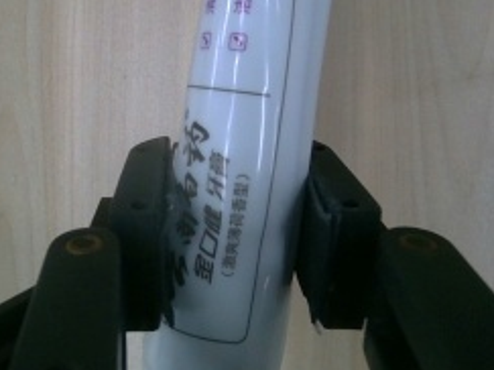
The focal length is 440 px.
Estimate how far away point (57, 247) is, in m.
0.071
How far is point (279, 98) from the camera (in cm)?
8.0
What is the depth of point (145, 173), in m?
0.089
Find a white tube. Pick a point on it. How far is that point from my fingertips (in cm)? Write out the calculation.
Where the fingertips would meet: at (222, 173), depth ≈ 11.4 cm
White tube: at (242, 151), depth ≈ 8.1 cm
Ahead = object depth - fingertip depth = 8.1 - 11.4 = -3.3 cm
Right of the fingertips ≈ 0.1 cm
Down from the fingertips ≈ -0.6 cm
Distance = √(ahead² + right² + down²) = √((-3.3)² + 0.1² + (-0.6)²) = 3.4 cm
